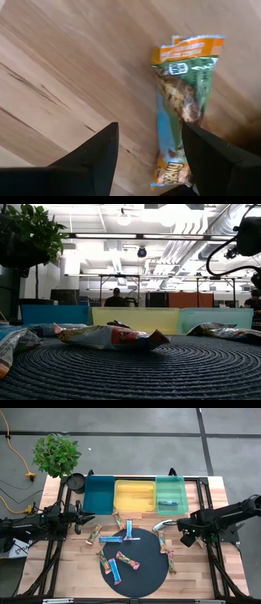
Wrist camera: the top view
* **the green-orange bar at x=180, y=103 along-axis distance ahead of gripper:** 0.9 cm
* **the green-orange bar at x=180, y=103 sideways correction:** 1.9 cm right
